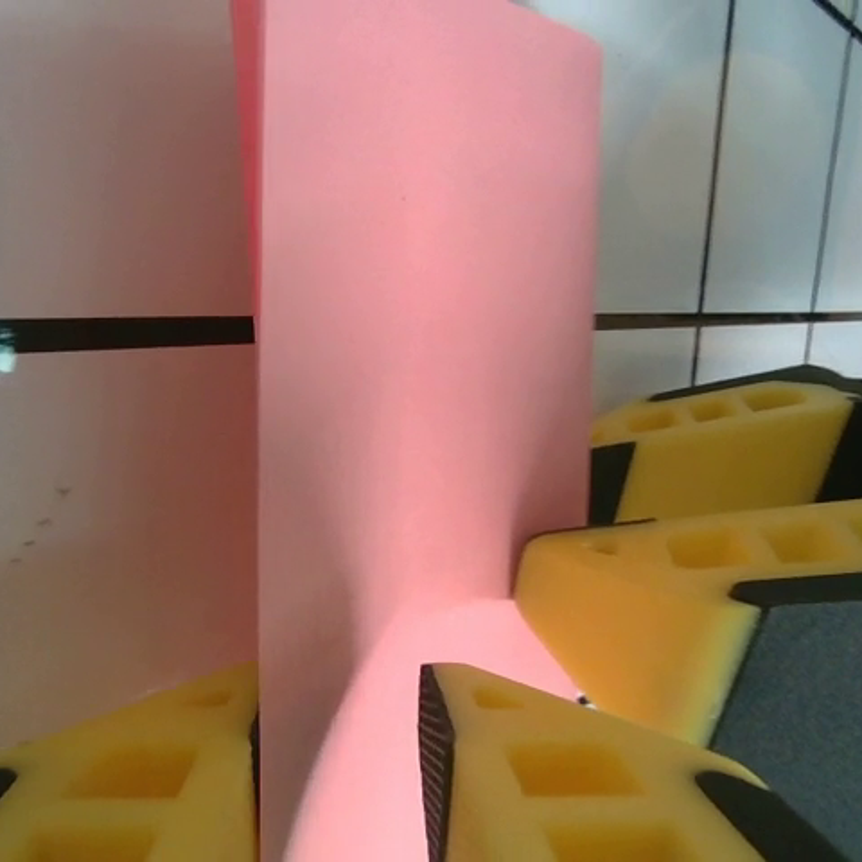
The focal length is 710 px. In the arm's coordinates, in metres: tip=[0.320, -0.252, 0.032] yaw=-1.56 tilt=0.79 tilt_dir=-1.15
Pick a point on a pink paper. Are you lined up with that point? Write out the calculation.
Pink paper: at (430, 133)
Where the gripper would land if it went straight down: (317, 672)
Offset right in the image ~ 0.026 m
Offset up in the image ~ 0.077 m
Image right, in the arm's axes = (cos(yaw), sin(yaw)) = (cos(-1.56), sin(-1.56)) = (0.011, -1.000)
Image up, in the arm's axes = (-sin(yaw), cos(yaw)) = (1.000, 0.011)
Move = offset right * image right + offset up * image up = 0.026 * (0.011, -1.000) + 0.077 * (1.000, 0.011) = (0.077, -0.025) m
New position = tip + move = (0.320, -0.252) + (0.077, -0.025) = (0.397, -0.277) m
Length of the move = sqrt(0.077**2 + (-0.025)**2) = 0.081 m
Lined up (within 0.02 m)? 0.081 >= 0.02, so no
